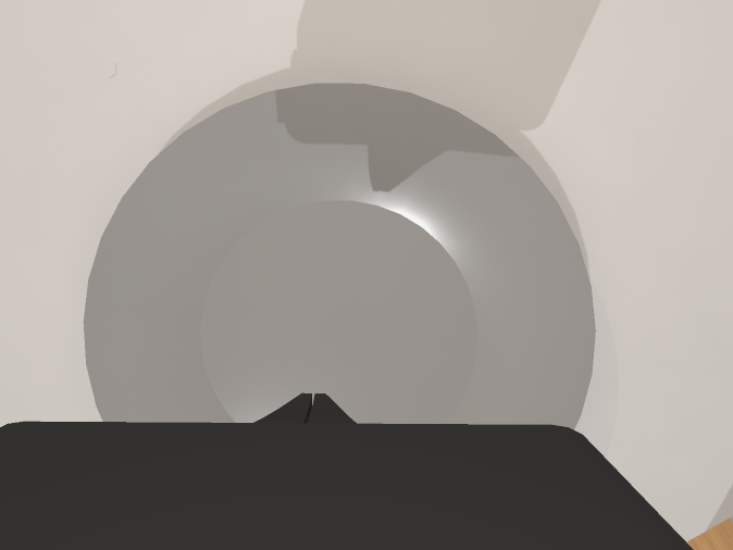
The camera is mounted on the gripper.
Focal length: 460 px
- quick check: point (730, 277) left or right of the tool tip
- Right, judging by the image.
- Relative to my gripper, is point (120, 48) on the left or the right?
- Left.
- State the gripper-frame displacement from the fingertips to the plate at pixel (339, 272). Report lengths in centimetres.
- Move the gripper 0.6 centimeters to the right, 2.4 centimeters up and 8.9 centimeters forward.
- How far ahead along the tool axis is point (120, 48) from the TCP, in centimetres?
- 9.6 centimeters.
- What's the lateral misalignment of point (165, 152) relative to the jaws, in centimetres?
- About 7.0 centimeters to the left.
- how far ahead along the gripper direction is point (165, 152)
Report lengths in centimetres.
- It's 7.8 centimeters.
